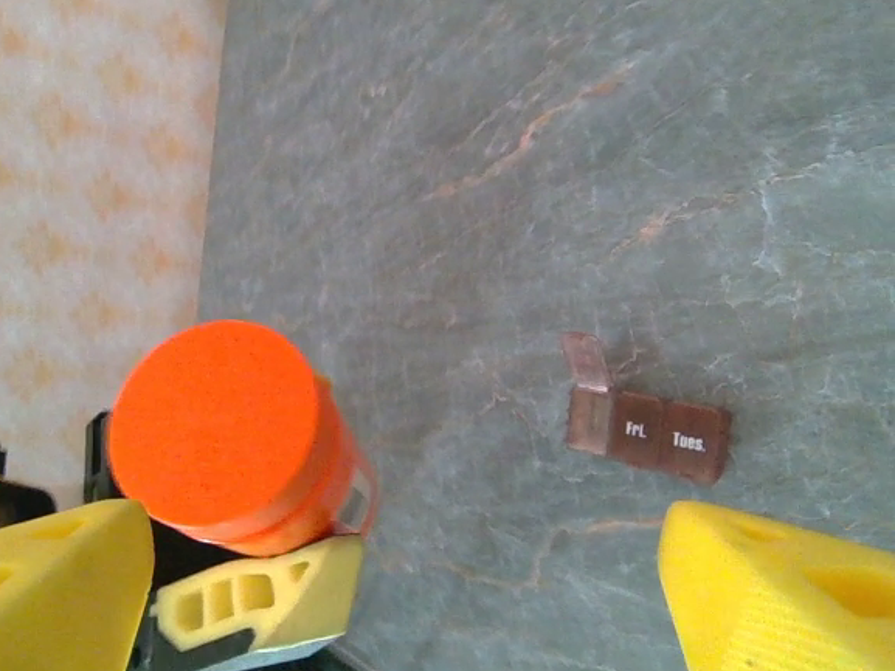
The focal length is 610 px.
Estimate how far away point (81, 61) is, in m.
0.69
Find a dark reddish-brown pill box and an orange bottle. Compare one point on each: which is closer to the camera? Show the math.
Dark reddish-brown pill box: pixel (649, 431), depth ≈ 32.6 cm
Orange bottle: pixel (234, 447), depth ≈ 13.9 cm
Comparison: 13.9 < 32.6
Closer to the camera: orange bottle
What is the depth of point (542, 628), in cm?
38.7
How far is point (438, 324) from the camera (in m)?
0.47
